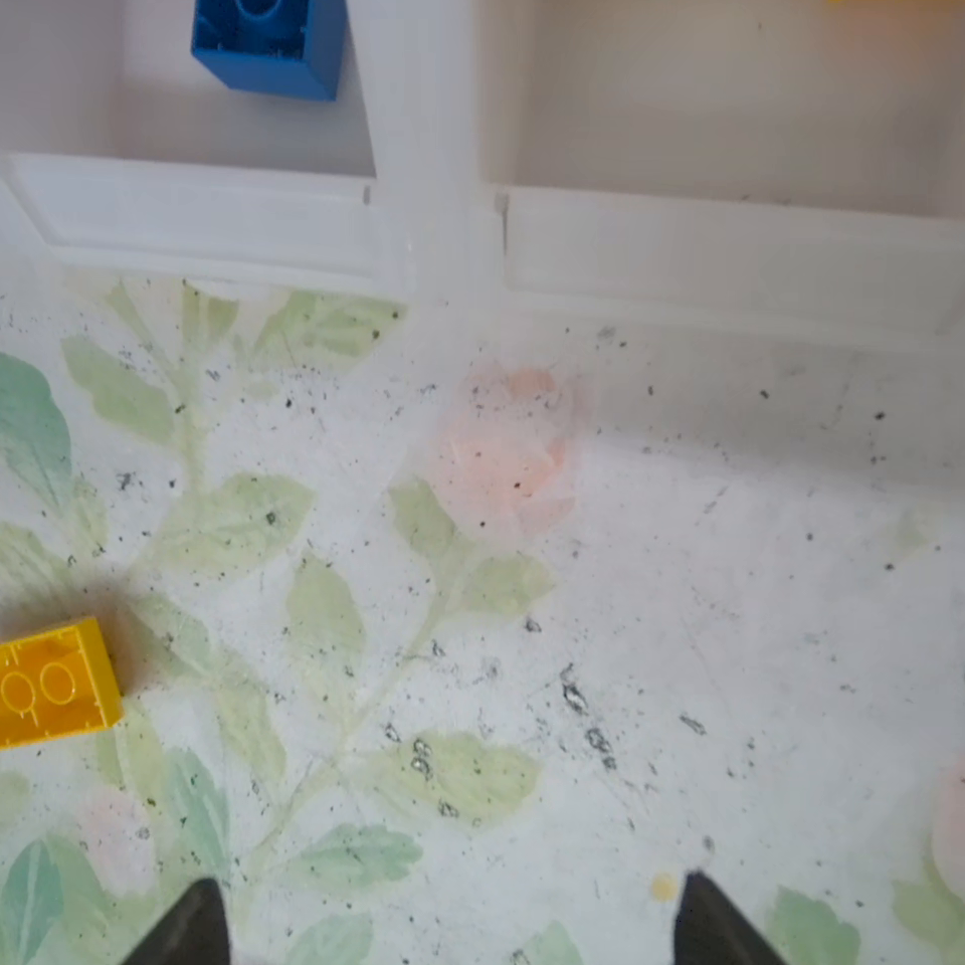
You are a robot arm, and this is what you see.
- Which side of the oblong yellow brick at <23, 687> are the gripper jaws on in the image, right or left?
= right
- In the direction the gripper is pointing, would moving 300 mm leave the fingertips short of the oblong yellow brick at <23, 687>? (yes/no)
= No.
